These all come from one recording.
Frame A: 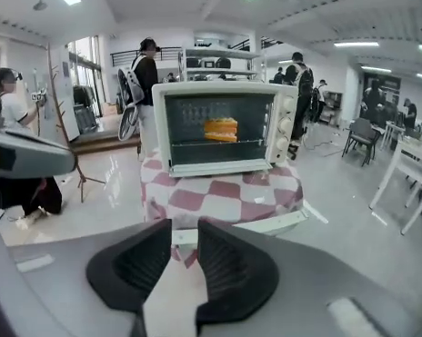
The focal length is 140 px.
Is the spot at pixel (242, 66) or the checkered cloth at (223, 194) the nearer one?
checkered cloth at (223, 194)
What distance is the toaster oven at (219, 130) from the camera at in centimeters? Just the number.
43.0
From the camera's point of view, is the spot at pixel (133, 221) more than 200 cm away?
no
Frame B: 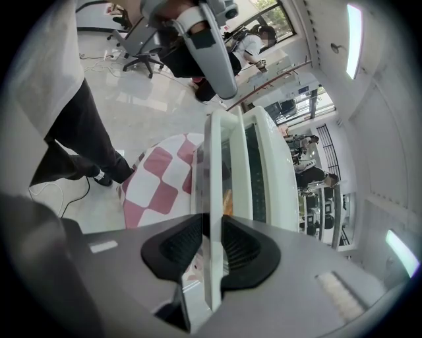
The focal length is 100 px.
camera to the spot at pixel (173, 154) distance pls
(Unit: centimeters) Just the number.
30.7
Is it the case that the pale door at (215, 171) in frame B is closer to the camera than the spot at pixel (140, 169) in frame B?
yes
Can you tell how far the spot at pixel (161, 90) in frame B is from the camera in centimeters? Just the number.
111.9
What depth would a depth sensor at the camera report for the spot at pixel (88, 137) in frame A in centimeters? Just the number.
236.5
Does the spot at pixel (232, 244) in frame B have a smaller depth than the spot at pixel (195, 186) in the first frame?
yes
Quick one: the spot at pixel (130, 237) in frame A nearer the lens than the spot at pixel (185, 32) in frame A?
yes
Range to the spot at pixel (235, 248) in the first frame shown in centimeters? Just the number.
7.2
